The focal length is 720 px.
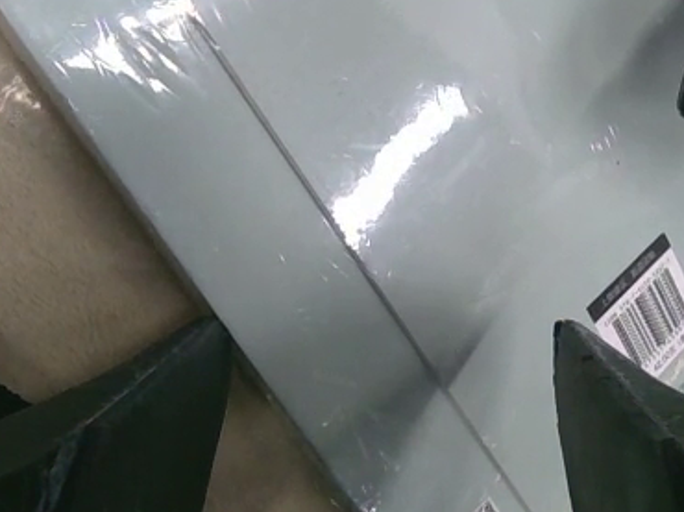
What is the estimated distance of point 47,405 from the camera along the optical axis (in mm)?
102

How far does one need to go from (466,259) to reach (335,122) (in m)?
0.044

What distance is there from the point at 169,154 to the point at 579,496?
95mm

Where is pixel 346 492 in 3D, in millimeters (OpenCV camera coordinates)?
(1, 51, 161)

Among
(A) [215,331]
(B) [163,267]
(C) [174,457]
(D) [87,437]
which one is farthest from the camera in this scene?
(B) [163,267]

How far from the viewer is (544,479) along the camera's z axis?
180mm

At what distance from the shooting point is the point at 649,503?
0.084 meters

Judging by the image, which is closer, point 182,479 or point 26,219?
point 182,479

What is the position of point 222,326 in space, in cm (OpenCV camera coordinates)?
(-2.3, 1.3, 14.4)

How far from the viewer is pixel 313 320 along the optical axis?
0.152 m

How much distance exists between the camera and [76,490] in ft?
0.287

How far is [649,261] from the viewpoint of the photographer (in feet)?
0.607

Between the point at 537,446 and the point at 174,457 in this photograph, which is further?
the point at 537,446

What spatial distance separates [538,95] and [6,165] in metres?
0.115

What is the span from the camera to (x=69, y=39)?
5.04 inches

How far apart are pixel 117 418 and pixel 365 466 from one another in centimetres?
7.7

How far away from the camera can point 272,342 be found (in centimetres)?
15.0

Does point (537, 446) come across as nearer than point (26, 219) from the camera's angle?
No

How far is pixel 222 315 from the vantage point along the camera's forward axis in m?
0.145

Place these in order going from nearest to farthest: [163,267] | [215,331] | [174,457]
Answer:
1. [174,457]
2. [215,331]
3. [163,267]

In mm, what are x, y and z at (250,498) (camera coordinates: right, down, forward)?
(-21, 56, 174)

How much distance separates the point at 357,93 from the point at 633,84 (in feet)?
0.253
